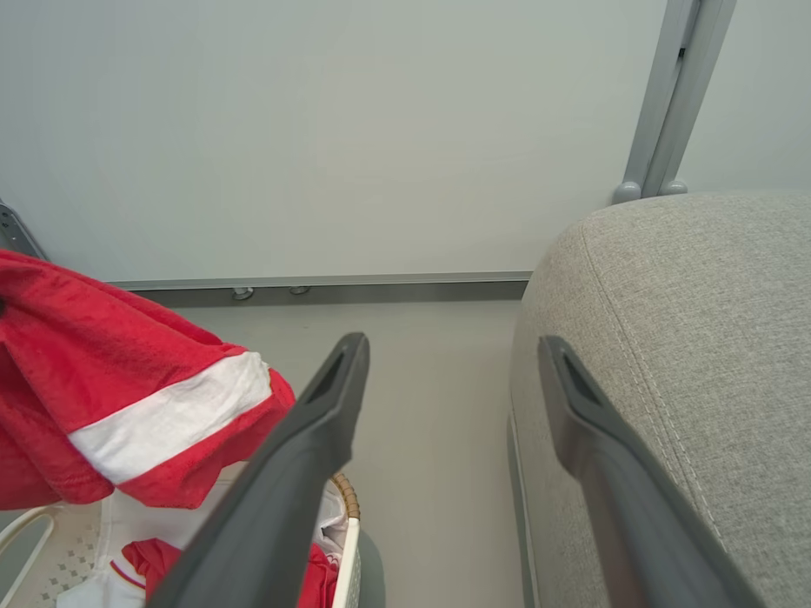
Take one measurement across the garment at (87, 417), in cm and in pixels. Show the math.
Real span ≈ 12.7 cm
Endpoints: (87, 277), (87, 502)
Span in pixels = 502 − 277 = 225 px
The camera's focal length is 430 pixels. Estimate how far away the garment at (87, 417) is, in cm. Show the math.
Depth = focal length × real span / span in pixels = 430 × 12.7 / 225 = 24.3 cm
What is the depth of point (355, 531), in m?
0.336
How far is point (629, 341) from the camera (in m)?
0.258
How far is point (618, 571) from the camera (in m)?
0.063
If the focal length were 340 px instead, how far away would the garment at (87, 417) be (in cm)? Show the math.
Depth = focal length × real span / span in pixels = 340 × 12.7 / 225 = 19.2 cm
